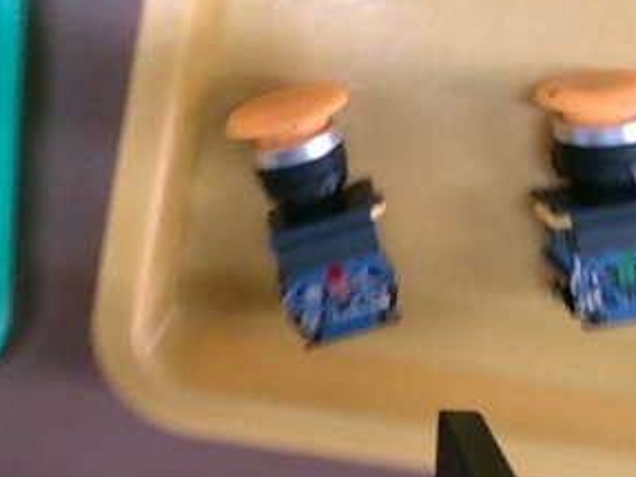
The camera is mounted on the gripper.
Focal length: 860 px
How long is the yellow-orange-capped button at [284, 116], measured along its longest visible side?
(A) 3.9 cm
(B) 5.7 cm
(A) 3.9 cm
